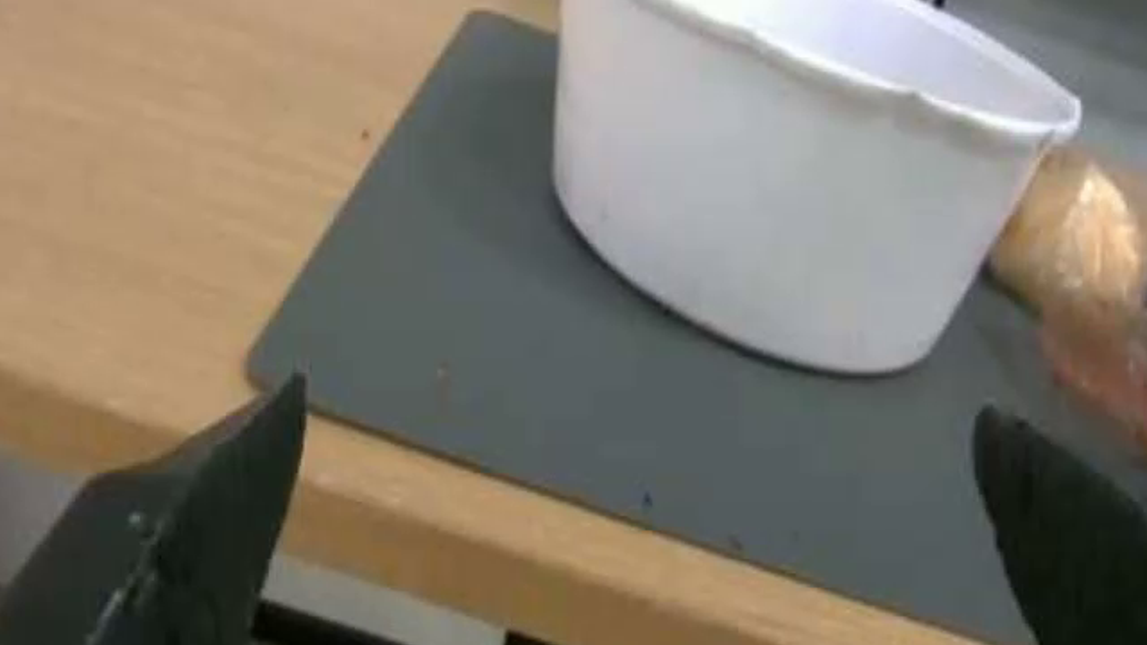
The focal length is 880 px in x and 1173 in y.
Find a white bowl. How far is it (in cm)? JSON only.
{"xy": [794, 149], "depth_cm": 31.1}
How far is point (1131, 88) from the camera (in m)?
2.901
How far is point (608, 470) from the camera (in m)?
0.280
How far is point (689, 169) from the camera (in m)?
0.328
